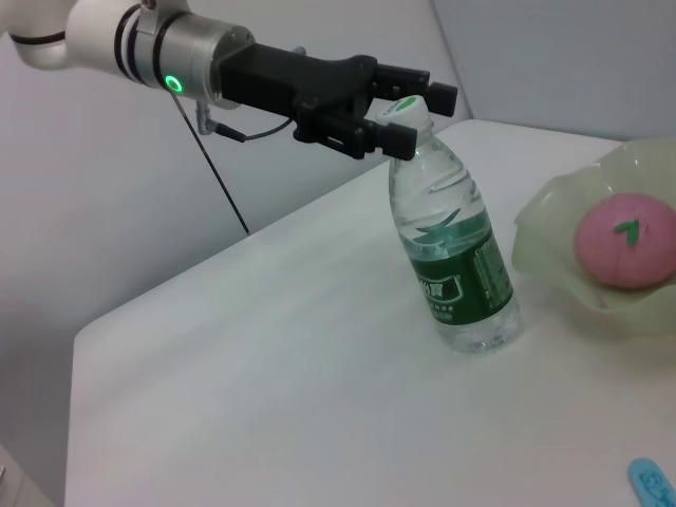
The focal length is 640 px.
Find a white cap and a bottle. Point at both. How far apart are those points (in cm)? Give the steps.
White cap: at (409, 111), depth ≈ 38.2 cm
Bottle: at (442, 222), depth ≈ 39.9 cm
Difference across the image ≈ 6.9 cm
Depth difference = 39.9 - 38.2 = 1.7 cm
Distance = √(difference across the image² + depth difference²) = √(6.9² + 1.7²) = 7.1 cm
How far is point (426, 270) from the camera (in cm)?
41.9
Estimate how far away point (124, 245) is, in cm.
81.9
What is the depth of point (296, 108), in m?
0.383
